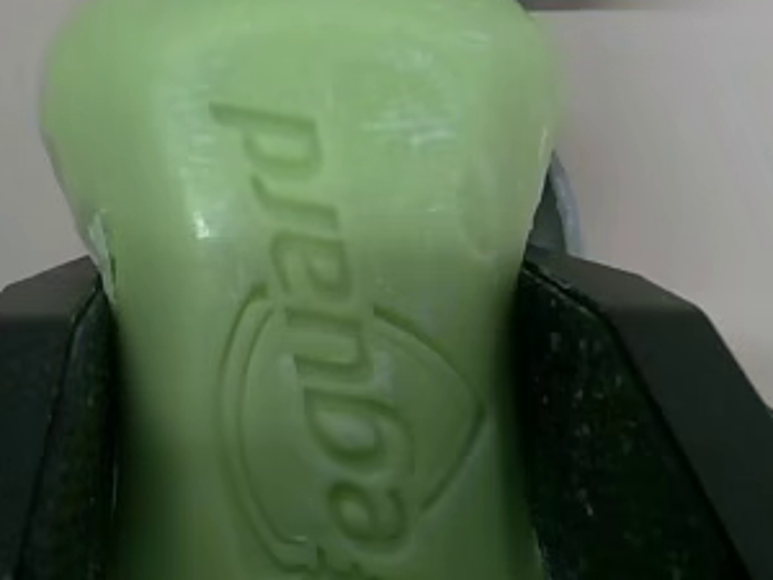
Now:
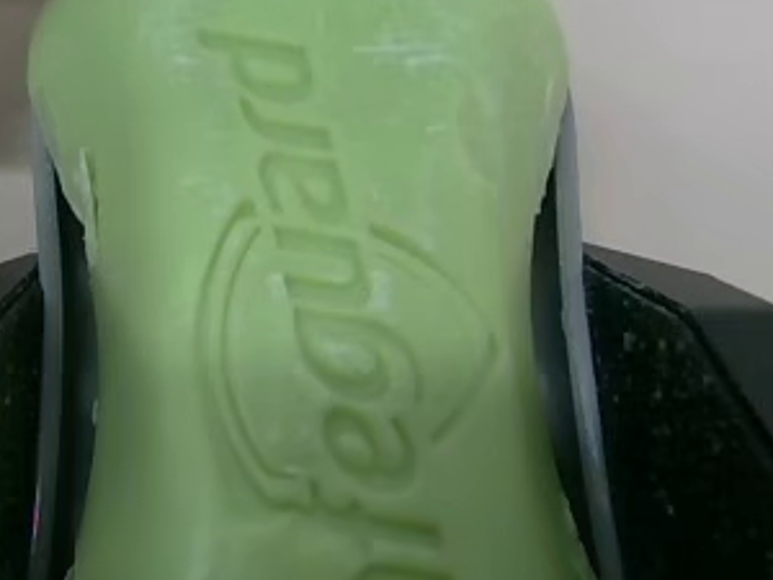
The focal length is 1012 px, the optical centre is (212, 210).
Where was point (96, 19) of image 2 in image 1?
moved
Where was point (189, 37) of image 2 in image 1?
moved
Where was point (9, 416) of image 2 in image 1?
on the gripper
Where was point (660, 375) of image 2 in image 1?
on the gripper
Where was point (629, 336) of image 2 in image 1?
on the gripper
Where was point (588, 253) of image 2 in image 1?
on the gripper
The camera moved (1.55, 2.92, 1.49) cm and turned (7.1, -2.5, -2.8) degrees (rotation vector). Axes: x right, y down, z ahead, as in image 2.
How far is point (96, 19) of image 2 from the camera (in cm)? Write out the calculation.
In image 1: it moved, so can't triangulate
Depth by eye ≈ 8.3 cm
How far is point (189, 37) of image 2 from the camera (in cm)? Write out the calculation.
In image 1: it moved, so can't triangulate
Depth by eye ≈ 8.1 cm
